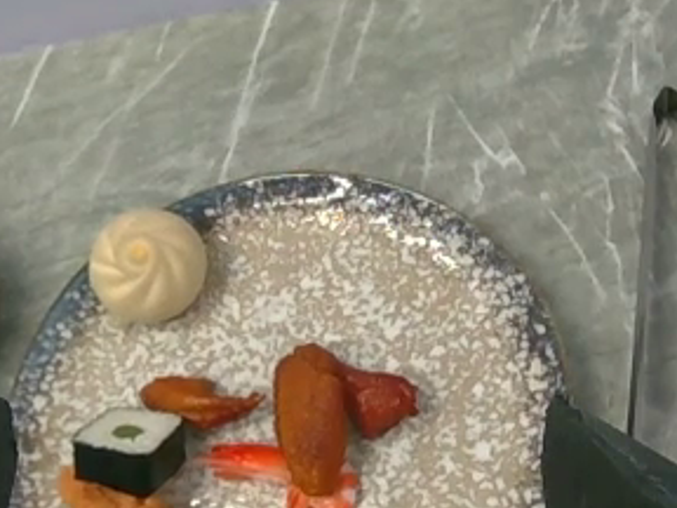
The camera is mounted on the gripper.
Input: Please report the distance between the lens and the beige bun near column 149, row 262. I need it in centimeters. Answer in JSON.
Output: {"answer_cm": 44.7}
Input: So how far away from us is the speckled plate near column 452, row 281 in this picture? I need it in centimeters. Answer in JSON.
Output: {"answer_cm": 45.3}
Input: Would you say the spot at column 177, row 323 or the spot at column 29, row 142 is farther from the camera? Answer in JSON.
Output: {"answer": "spot at column 29, row 142"}
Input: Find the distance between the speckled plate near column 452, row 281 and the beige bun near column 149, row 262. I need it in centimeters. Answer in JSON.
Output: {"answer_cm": 14.8}
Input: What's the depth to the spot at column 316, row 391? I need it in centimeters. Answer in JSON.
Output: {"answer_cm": 41.1}
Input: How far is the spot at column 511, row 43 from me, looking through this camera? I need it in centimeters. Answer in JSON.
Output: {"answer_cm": 52.8}
